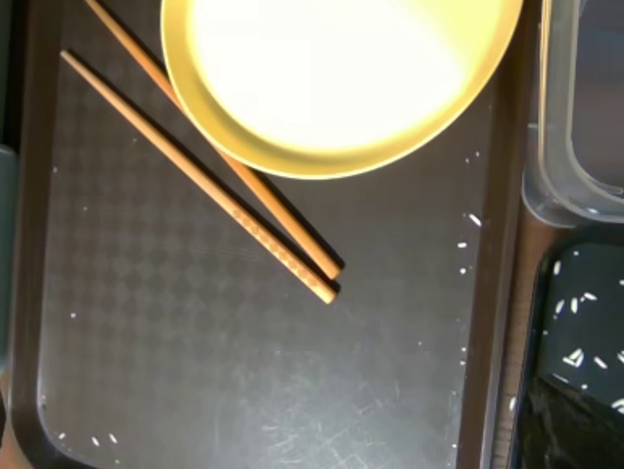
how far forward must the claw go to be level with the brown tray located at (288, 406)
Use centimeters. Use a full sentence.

Only counting the approach direction, the brown tray located at (288, 406) is forward of the fingertip plane by 15.1 centimeters.

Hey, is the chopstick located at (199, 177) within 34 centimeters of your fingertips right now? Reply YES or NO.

YES

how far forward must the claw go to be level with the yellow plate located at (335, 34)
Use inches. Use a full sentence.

The fingertips would come level with the yellow plate located at (335, 34) after a forward move of 8.8 inches.

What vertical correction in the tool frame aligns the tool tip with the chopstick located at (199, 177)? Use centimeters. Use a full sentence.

For the arm to point straight at the chopstick located at (199, 177), its up/down shift in the end effector's frame is 3.1 centimeters down.

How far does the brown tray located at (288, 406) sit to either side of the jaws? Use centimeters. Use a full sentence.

To line the gripper up with the brown tray located at (288, 406), it needs to move 1.8 centimeters to the right.

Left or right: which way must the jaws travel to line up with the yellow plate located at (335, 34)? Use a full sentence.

To grasp the yellow plate located at (335, 34), the jaws have to slide right.

